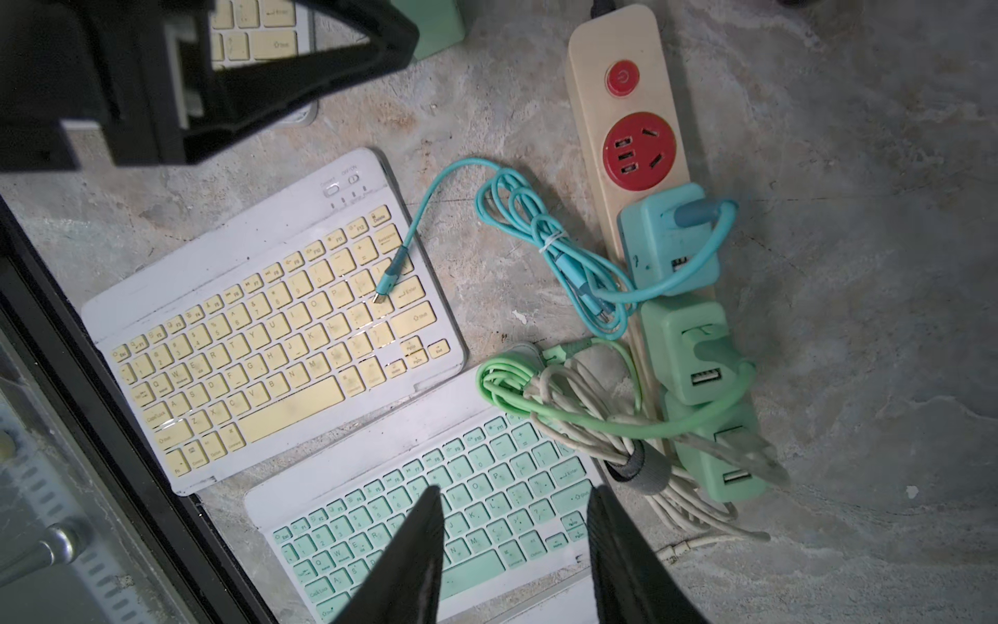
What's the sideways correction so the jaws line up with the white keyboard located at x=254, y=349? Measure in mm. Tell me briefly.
181 mm to the left.
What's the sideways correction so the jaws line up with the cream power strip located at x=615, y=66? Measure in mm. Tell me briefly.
54 mm to the right.
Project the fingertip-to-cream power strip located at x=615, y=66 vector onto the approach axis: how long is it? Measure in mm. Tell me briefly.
154 mm in the pointing direction.
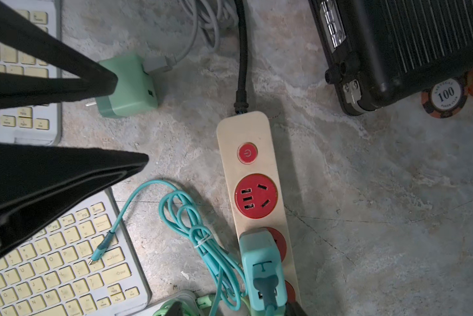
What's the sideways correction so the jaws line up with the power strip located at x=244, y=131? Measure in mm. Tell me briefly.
11 mm to the right.
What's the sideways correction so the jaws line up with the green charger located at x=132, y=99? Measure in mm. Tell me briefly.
85 mm to the left.
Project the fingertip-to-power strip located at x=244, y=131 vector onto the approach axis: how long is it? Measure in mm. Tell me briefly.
126 mm in the pointing direction.
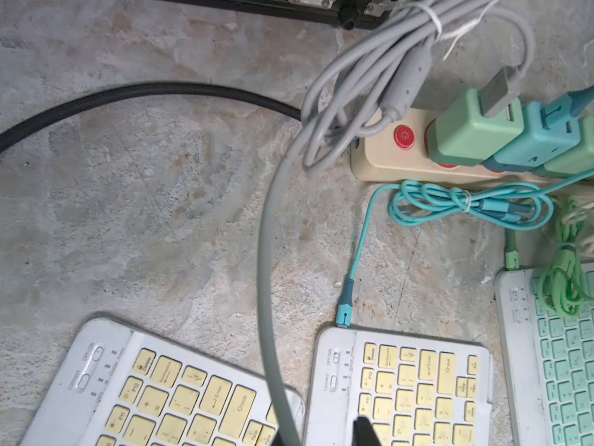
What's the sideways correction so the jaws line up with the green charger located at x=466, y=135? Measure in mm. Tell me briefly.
89 mm to the right.
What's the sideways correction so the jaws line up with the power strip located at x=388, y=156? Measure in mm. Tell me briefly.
46 mm to the right.
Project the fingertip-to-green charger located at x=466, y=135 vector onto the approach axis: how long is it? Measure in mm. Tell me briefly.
143 mm in the pointing direction.
